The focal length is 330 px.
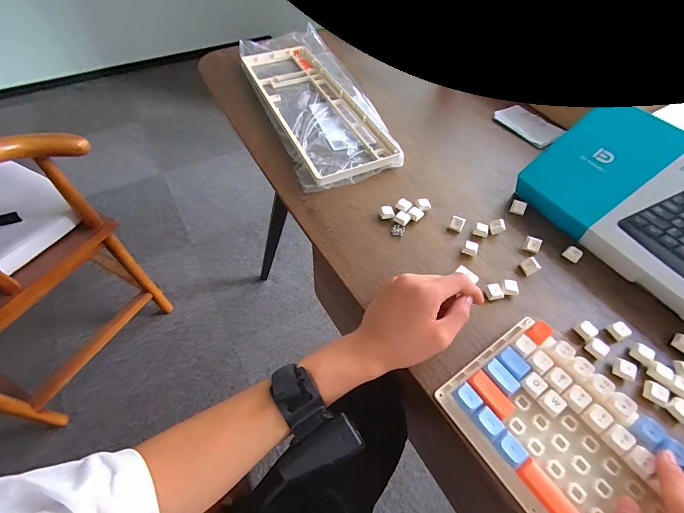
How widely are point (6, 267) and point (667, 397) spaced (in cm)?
109.1

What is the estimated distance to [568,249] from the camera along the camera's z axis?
41.8cm

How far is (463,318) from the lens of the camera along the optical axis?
307mm

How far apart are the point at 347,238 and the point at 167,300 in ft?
3.109

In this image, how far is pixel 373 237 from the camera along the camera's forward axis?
43.2 centimetres

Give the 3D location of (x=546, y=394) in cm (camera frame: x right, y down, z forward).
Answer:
(18.1, 12.2, 29.1)

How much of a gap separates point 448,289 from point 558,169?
272 millimetres

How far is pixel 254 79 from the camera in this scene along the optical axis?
0.644 meters

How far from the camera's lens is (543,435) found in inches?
11.13

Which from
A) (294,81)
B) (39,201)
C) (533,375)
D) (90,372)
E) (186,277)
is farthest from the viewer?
(186,277)

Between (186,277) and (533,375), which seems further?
(186,277)

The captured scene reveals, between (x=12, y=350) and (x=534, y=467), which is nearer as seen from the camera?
(x=534, y=467)

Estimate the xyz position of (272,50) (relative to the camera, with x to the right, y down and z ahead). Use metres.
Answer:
(-0.150, -0.441, 0.707)

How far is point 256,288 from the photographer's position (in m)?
1.223

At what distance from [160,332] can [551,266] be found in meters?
1.125

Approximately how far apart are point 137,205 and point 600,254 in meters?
1.597

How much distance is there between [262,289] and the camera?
4.014ft

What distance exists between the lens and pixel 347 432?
28.0 centimetres

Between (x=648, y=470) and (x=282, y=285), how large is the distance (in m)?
1.089

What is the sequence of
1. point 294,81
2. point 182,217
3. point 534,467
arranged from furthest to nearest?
point 182,217 > point 294,81 > point 534,467

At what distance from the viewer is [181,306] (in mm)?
1162

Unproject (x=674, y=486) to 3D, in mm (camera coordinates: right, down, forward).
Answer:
(235, 163, 233)
